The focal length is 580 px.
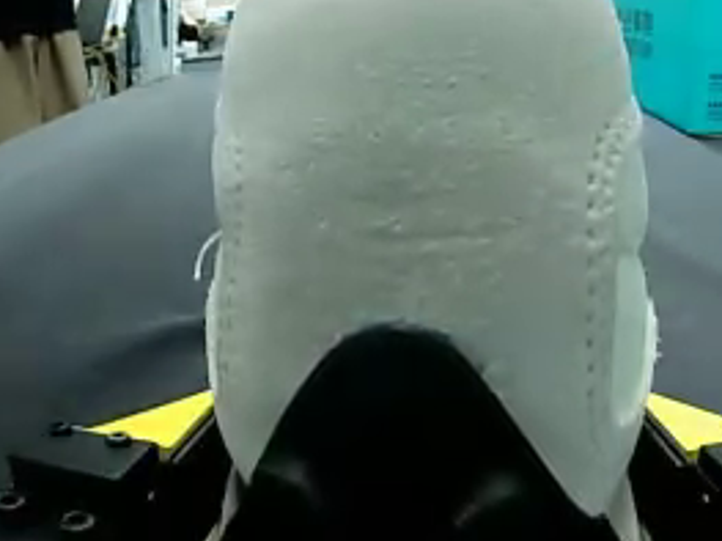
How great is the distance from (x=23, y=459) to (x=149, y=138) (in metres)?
0.454

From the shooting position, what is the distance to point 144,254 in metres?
0.259

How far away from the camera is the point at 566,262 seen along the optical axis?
71 mm

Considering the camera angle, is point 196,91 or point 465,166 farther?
point 196,91

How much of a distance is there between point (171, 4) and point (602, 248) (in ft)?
7.884

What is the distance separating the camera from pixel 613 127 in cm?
7.2

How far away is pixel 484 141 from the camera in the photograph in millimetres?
70

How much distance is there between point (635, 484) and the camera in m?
0.090

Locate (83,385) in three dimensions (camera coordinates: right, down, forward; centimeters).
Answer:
(-8.9, 3.9, 16.9)

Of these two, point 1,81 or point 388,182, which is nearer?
point 388,182

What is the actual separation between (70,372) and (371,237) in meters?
0.149

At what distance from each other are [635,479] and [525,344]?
0.141ft

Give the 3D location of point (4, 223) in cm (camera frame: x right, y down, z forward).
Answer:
(-22.2, -2.1, 30.9)

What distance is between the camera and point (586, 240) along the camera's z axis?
7.1 cm

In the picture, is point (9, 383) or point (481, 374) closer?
point (481, 374)

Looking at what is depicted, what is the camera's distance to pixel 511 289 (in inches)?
2.79

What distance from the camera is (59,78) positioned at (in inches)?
49.27

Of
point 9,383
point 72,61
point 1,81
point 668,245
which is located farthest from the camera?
point 72,61

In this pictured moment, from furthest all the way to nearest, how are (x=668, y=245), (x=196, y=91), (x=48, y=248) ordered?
(x=196, y=91)
(x=48, y=248)
(x=668, y=245)

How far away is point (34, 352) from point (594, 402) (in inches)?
7.40

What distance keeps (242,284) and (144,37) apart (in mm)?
2344

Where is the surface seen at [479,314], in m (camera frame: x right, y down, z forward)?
(0.015, 0.006, 0.071)

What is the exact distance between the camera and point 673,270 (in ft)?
0.672
